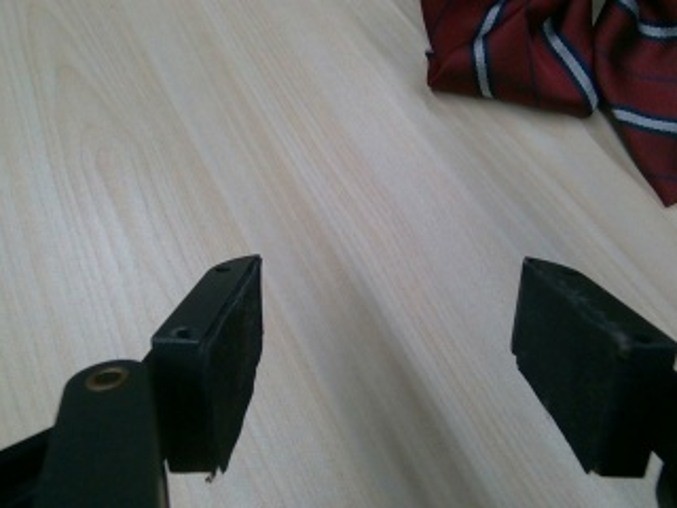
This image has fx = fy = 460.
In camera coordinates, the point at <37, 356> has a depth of 16.7 cm.
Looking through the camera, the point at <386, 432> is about 15.3 cm away.
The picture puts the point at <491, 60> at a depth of 17.5 cm.
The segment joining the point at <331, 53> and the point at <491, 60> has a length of 6.9 cm.
